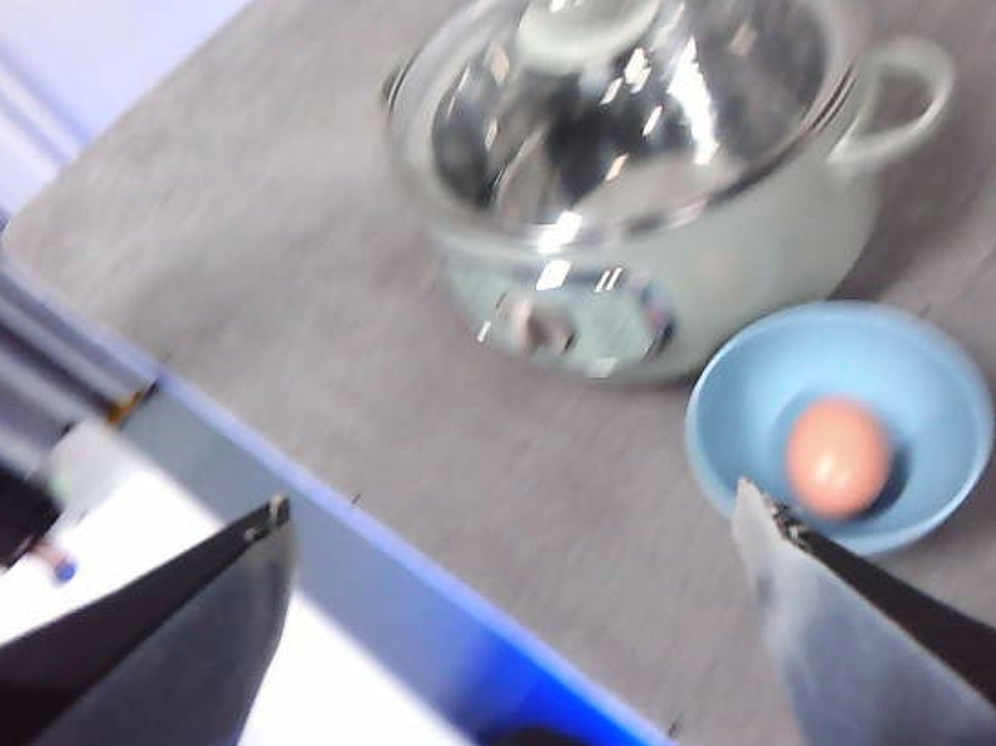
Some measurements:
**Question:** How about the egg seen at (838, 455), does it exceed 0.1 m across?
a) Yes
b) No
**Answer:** b

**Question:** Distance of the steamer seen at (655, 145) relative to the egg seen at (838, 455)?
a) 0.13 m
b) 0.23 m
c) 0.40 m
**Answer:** b

